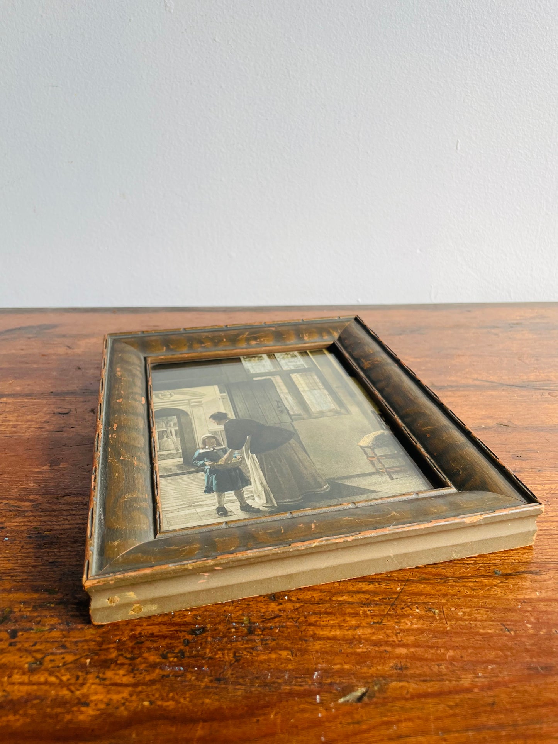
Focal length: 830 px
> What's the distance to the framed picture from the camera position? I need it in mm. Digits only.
418
